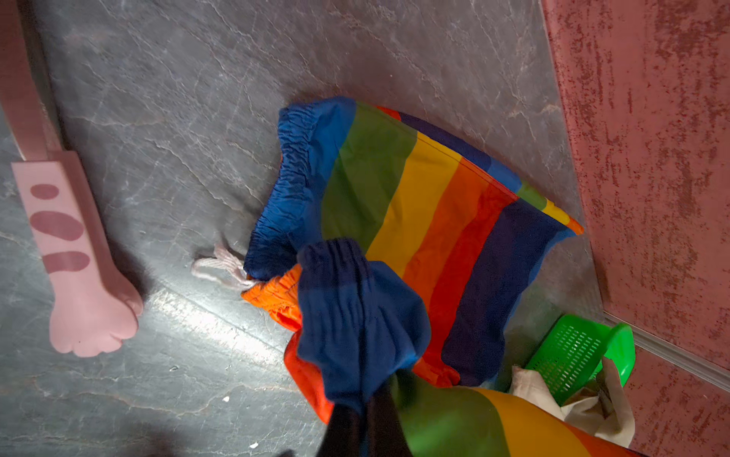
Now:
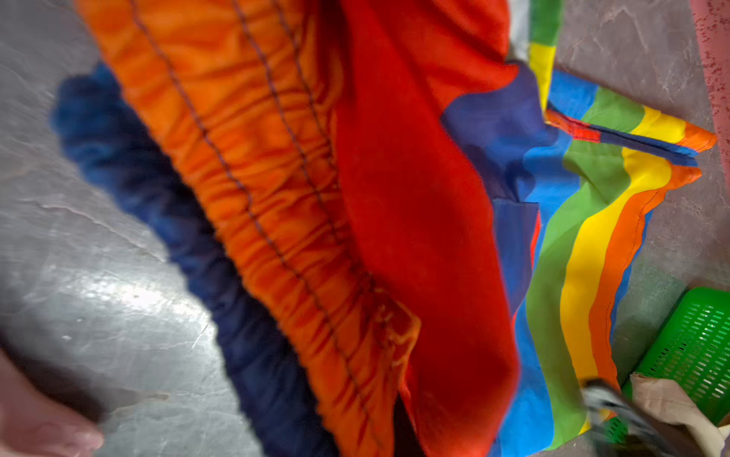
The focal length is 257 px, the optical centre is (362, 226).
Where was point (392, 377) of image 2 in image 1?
moved
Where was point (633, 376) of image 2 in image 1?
[514, 367]
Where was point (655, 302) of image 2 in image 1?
[538, 319]
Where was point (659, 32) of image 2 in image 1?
[543, 131]
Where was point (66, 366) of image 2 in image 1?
[133, 253]
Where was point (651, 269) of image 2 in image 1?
[535, 291]
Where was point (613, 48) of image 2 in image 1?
[514, 134]
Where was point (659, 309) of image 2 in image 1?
[541, 325]
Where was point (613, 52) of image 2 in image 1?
[514, 136]
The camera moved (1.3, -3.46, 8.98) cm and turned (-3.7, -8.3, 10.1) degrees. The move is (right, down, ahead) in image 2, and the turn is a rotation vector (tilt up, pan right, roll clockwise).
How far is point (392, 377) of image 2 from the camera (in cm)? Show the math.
In image 1: it moved, so can't triangulate
Estimated depth ~ 9.4 cm
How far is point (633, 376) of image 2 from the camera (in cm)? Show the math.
In image 1: (514, 367)
Lens distortion: small, but non-square pixels can throw off triangulation
Estimated depth ~ 34.5 cm
